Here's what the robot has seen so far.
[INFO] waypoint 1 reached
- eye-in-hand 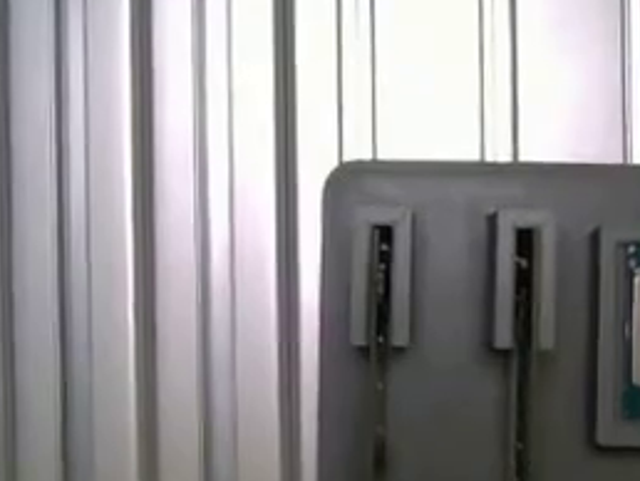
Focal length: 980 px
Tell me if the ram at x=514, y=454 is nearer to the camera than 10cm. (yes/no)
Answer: no
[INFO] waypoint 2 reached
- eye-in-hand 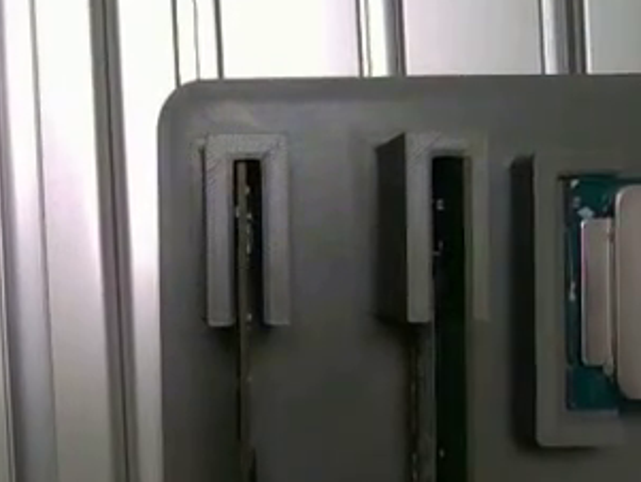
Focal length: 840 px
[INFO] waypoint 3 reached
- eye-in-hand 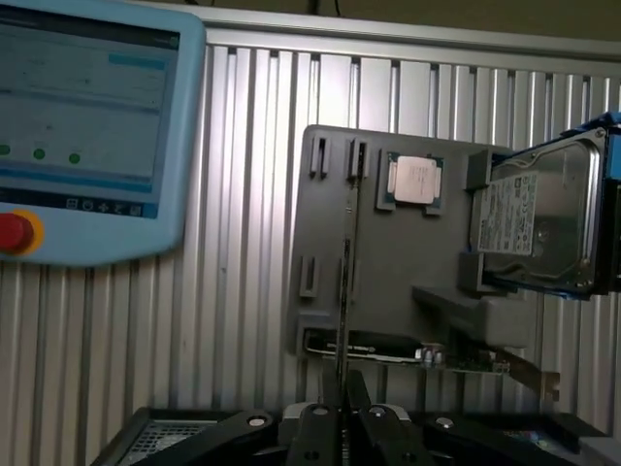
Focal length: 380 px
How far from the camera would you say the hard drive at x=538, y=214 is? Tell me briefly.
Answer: Roughly 27.0cm.
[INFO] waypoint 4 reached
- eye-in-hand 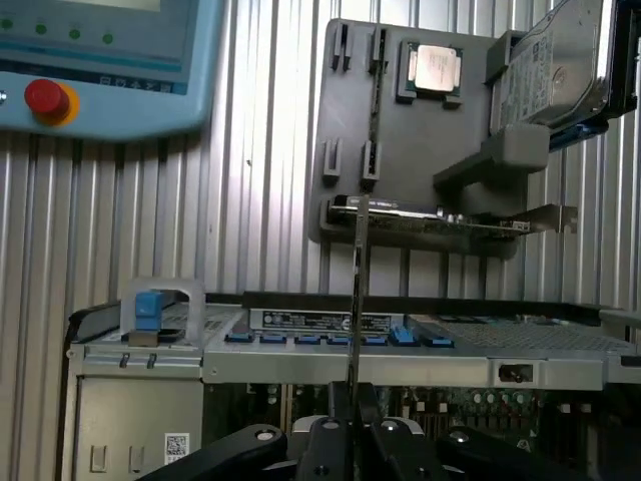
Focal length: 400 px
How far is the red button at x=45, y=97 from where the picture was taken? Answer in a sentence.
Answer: That's 31.6cm.
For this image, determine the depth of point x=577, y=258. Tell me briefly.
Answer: Looks like 40.0cm.
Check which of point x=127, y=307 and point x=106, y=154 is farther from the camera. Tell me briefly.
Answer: Farther: point x=106, y=154
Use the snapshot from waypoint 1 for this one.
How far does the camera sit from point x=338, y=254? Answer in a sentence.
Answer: The camera is 26.7cm from point x=338, y=254.
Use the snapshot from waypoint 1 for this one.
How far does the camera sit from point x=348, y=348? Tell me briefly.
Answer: 26.6cm from the camera.
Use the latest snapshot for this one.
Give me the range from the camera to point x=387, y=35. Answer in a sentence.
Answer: The camera is 36.1cm from point x=387, y=35.
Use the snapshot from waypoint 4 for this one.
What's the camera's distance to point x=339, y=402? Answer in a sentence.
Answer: It's about 13.1cm away.
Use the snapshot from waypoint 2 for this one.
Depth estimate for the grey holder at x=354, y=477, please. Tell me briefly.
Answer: Roughly 17.6cm from the viewpoint.
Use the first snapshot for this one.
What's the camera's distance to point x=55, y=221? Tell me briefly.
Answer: Close to 28.1cm.
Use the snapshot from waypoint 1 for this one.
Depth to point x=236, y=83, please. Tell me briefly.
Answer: Depth: 28.0cm.
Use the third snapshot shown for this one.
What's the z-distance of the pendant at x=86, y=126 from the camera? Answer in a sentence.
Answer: Its depth is about 32.1cm.
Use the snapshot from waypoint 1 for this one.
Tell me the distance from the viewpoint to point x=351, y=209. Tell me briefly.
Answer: Looks like 26.7cm.
